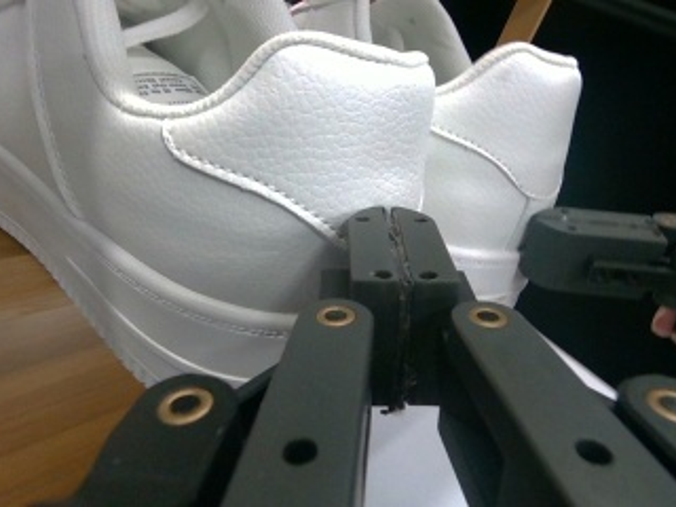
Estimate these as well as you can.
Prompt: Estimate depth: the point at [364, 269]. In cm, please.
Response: Approximately 8.8 centimeters.

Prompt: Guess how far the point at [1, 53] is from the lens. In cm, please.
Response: It's about 14.9 centimeters away.

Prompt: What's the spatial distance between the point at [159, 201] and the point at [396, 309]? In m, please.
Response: 0.079 meters

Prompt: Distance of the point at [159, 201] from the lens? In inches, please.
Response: 5.1 inches or so.

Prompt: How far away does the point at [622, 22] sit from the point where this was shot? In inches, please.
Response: Maybe 37.9 inches.

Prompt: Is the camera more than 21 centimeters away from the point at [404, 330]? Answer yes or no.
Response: No.

